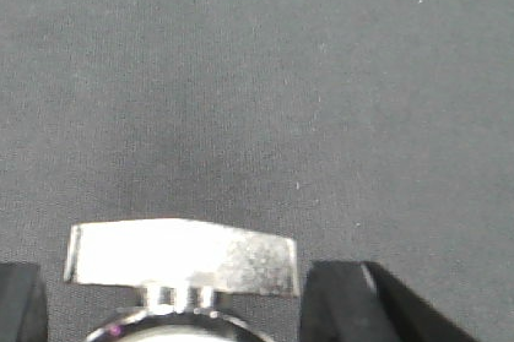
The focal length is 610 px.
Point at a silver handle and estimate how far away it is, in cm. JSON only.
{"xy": [182, 259], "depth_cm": 11.1}
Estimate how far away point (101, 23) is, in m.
0.485
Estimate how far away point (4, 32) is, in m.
0.479
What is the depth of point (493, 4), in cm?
48.9
